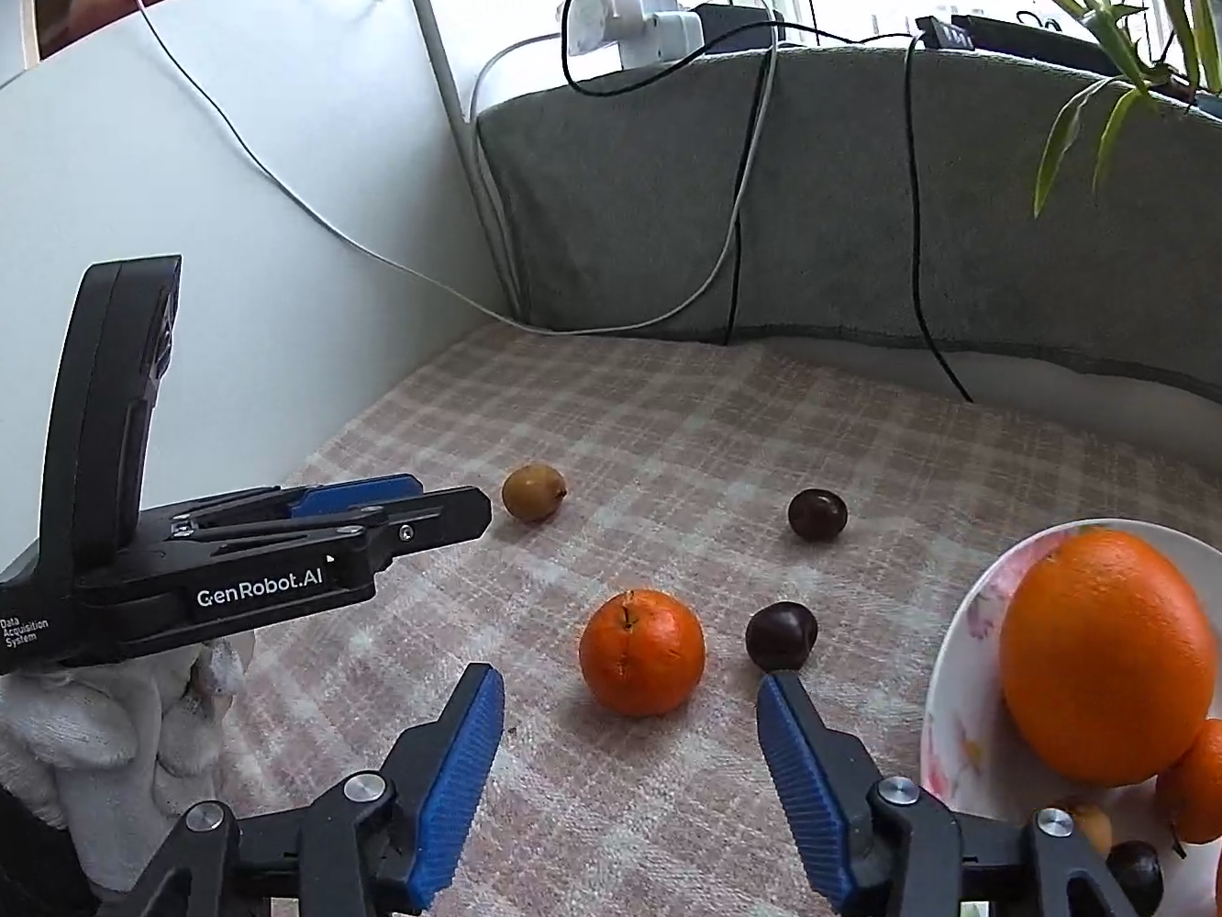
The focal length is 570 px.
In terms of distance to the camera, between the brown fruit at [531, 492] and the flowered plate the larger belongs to the brown fruit.
